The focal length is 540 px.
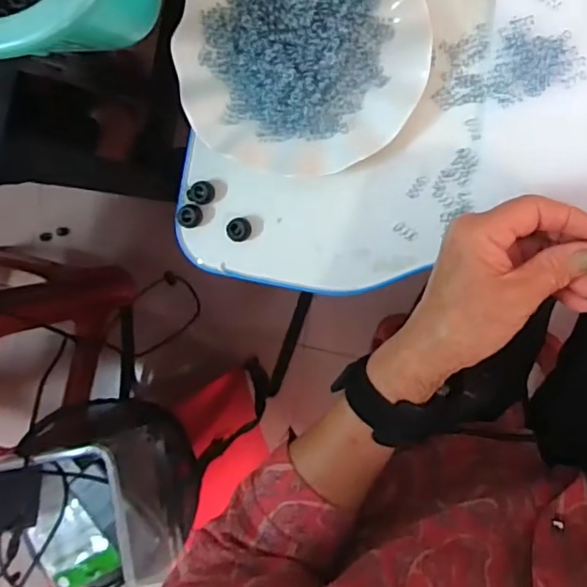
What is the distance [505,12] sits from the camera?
343 millimetres

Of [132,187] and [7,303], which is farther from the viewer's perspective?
[7,303]

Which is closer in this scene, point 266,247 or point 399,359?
point 399,359

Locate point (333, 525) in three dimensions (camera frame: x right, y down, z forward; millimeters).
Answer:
(29, 144, 374)

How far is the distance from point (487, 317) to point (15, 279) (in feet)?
4.148

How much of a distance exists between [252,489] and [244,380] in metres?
0.740

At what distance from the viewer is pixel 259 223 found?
418 mm

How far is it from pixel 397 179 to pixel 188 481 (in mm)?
621

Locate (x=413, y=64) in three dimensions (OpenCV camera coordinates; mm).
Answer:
(85, -163, 358)

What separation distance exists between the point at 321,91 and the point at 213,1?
0.107 metres

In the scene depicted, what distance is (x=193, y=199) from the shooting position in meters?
0.420

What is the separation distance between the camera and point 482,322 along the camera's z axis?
295 mm

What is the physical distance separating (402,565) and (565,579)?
101mm

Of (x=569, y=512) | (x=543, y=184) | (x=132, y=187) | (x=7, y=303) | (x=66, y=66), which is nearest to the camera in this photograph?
(x=543, y=184)

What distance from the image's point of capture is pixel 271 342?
1190 millimetres

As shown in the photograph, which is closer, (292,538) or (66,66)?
(292,538)

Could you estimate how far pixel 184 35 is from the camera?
1.288ft

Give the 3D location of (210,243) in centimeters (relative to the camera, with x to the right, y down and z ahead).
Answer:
(-6.1, -4.1, 43.0)

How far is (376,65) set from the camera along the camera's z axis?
1.225 feet

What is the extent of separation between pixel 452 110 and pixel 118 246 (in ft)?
3.553

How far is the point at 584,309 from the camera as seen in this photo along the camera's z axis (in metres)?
0.313

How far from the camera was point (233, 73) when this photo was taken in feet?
1.293

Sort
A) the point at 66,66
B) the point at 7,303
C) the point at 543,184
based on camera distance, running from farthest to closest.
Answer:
the point at 7,303
the point at 66,66
the point at 543,184
